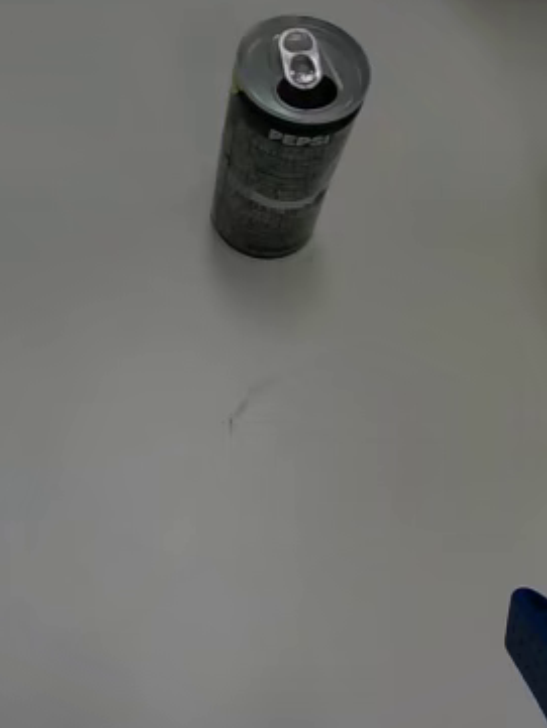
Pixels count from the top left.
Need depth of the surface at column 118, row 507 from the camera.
12.6 inches

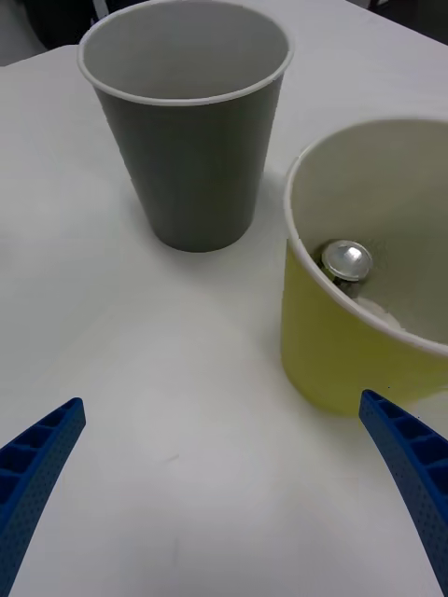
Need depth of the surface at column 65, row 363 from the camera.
16.3 inches

